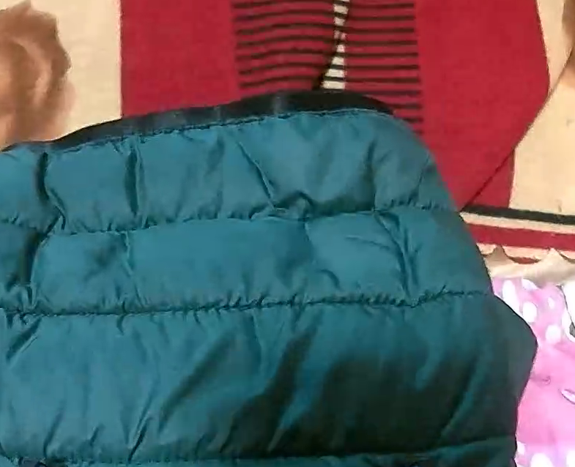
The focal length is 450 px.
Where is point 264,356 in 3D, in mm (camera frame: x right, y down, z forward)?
(-6, 32, 114)

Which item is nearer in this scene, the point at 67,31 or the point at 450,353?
the point at 450,353

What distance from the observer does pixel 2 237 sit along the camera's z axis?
0.448 ft

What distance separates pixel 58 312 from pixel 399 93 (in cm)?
21.0

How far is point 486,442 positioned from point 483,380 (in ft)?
0.061

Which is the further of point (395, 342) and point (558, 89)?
point (558, 89)

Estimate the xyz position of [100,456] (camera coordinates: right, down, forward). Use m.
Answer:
(-0.046, 0.054, 0.095)

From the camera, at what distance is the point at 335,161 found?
170 millimetres

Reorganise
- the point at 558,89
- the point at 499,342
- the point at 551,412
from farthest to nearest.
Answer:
the point at 558,89
the point at 551,412
the point at 499,342

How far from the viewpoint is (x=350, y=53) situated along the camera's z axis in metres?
0.247

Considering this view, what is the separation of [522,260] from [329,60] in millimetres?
158

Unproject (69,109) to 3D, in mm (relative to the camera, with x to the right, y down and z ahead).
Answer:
(-132, -86, 258)

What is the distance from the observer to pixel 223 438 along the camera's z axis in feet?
0.328

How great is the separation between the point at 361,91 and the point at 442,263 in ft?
0.451

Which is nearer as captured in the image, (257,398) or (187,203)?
(257,398)

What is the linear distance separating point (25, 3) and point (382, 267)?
0.963ft

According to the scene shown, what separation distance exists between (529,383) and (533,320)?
0.118 feet

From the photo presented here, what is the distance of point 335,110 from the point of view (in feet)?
0.602

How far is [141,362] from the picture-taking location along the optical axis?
108 millimetres

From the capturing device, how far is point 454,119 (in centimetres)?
24.5

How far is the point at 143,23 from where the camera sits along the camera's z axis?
25.0cm

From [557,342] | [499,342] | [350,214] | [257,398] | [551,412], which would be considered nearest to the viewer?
[257,398]

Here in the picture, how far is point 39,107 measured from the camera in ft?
0.849
